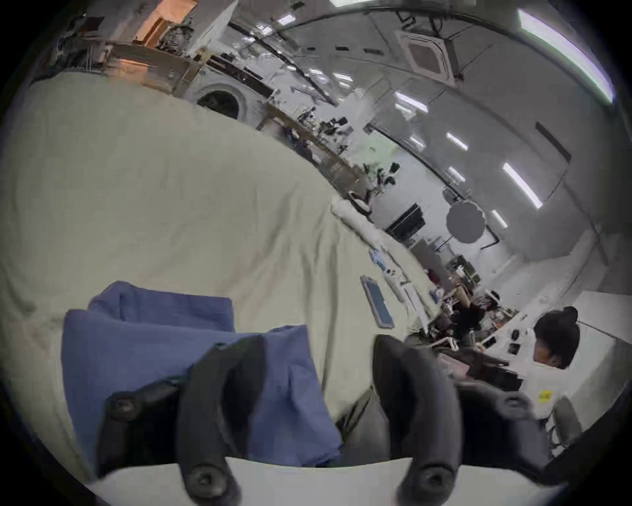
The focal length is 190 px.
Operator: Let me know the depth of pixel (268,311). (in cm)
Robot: 23.0 centimeters
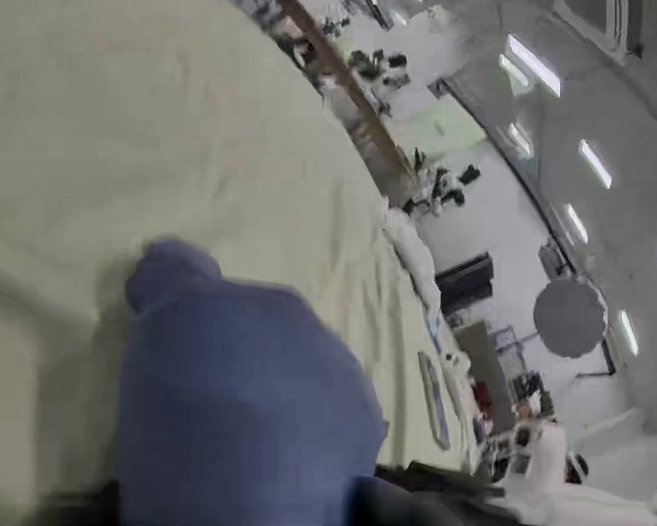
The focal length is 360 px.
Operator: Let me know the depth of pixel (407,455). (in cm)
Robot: 33.8 centimeters
